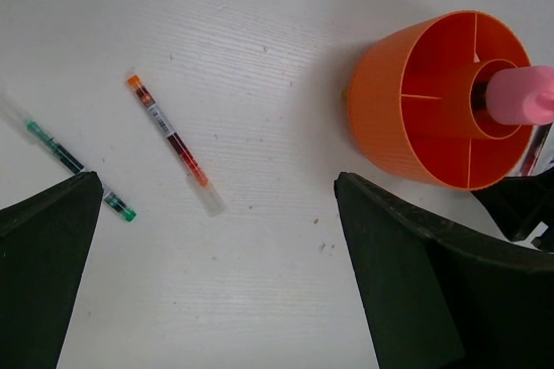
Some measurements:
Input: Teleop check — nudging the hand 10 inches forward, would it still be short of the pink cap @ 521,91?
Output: nope
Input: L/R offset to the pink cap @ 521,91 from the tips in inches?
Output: right 7.9
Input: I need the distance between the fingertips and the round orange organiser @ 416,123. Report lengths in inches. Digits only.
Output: 10.2
